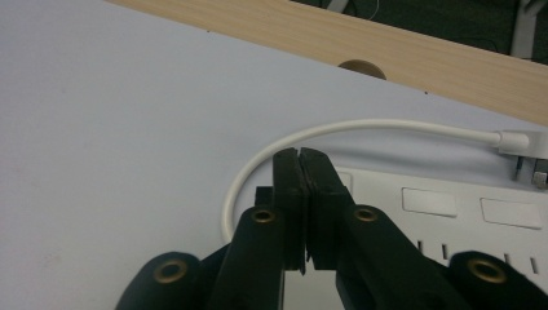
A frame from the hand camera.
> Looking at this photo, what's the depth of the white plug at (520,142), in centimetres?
It's 17.3 centimetres away.
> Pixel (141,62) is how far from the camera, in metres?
Pixel (141,62) sits about 0.253 metres away.
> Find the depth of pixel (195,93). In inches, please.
Depth: 9.2 inches.
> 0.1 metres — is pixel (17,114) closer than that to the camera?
No
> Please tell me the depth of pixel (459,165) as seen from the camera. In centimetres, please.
It's 19.8 centimetres away.
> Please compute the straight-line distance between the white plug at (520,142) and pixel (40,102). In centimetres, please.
That's roughly 35.6 centimetres.
